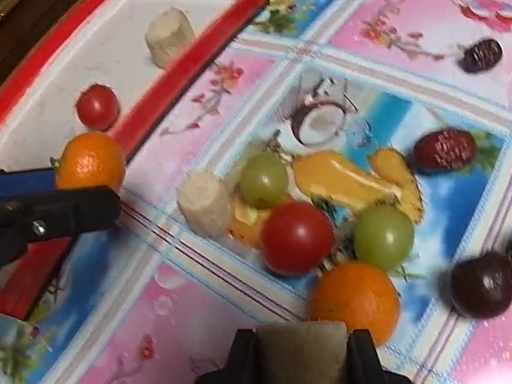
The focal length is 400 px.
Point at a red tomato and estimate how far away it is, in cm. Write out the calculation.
Pixel: (298, 235)
Opposite edges: (268, 267), (319, 211)
Span in the image = sqrt((319 - 268)**2 + (267 - 211)**2) = 76 px
Physical span ~ 3.1 cm
Depth = focal length * physical span / span in the image = 400 * 3.1 / 76 = 16.3 cm
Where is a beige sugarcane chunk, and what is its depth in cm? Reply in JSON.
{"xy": [170, 33], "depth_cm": 23.1}
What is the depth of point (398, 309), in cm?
14.2
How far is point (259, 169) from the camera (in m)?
0.181
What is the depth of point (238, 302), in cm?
17.9
